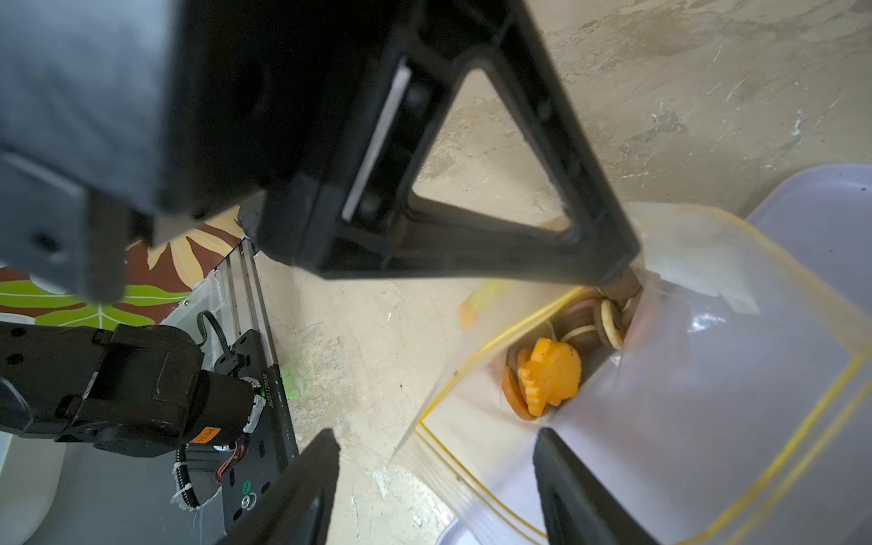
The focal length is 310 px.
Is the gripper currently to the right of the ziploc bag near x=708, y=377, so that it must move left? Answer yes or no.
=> no
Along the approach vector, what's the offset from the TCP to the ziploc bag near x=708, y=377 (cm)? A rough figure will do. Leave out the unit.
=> 8
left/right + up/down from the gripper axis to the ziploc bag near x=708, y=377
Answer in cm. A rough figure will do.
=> right: 17, down: 5
